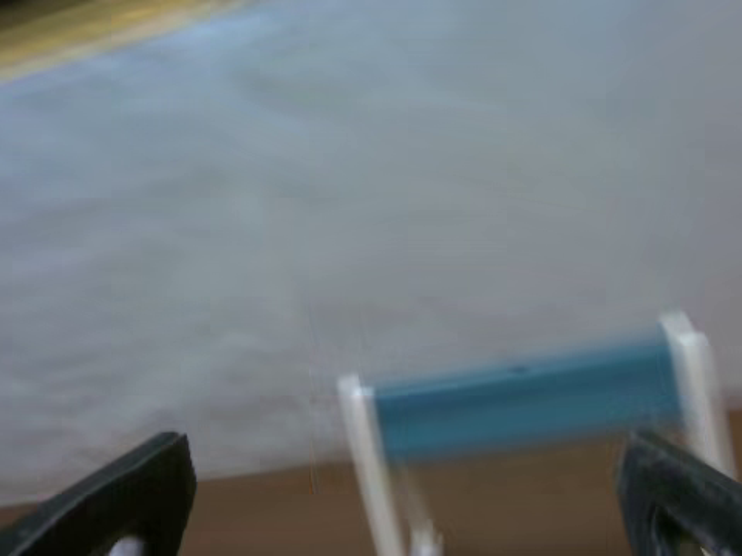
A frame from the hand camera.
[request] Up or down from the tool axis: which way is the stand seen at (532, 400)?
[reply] down
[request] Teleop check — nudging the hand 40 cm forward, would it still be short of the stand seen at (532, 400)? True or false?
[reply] false
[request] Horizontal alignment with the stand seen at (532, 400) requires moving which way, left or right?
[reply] right
